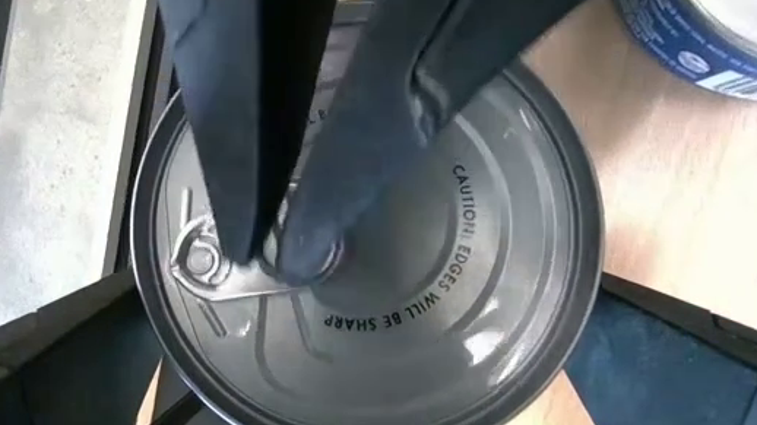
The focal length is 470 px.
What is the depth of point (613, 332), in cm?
8.2
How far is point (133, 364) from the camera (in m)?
0.086
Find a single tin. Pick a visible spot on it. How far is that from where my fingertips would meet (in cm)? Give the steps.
Where the fingertips would meet: at (357, 272), depth ≈ 11.0 cm
Single tin: at (370, 251), depth ≈ 8.5 cm
Forward = object depth - fingertip depth = 8.5 - 11.0 = -2.5 cm
Right of the fingertips ≈ 0.0 cm
Down from the fingertips ≈ -0.8 cm
Distance = √(forward² + right² + down²) = √((-2.5)² + 0.0² + (-0.8)²) = 2.6 cm
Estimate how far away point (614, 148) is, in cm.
13.6
